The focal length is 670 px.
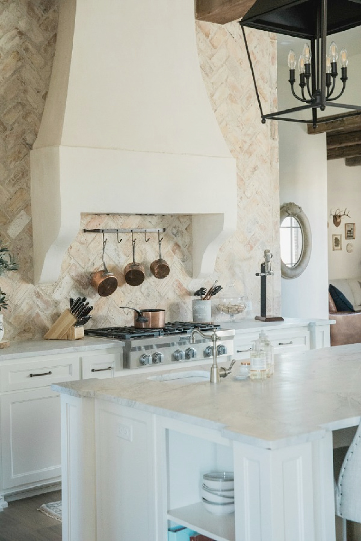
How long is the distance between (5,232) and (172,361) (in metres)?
1.55

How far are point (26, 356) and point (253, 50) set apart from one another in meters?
3.72

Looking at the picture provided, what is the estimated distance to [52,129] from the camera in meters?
4.75

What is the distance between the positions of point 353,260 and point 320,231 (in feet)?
9.81

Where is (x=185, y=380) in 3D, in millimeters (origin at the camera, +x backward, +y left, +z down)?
(-3293, -24, 540)

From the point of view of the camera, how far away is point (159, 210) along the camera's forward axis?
5.16 metres

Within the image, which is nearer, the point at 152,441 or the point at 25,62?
the point at 152,441

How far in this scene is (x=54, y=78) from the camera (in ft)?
16.2

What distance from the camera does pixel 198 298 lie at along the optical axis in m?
6.00

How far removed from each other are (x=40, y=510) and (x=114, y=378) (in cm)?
145

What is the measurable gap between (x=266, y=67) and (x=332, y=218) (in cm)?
620

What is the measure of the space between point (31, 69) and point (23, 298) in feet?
5.59

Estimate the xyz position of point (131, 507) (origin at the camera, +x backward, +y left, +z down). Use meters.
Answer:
(-2.69, 0.19, 0.95)

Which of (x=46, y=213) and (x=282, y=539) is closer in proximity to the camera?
(x=282, y=539)

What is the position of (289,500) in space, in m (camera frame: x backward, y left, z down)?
(-2.09, -0.34, 0.72)

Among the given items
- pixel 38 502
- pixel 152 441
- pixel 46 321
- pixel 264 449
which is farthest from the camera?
pixel 46 321

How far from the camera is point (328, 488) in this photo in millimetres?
2246

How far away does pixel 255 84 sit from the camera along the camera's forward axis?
9.86ft

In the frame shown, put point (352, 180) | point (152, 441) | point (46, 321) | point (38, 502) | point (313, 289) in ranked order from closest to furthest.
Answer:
point (152, 441) → point (38, 502) → point (46, 321) → point (313, 289) → point (352, 180)

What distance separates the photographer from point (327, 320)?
6109 millimetres

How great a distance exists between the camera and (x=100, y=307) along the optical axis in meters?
5.37

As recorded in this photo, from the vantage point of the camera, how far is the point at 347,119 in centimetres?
909

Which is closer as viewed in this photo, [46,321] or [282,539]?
[282,539]
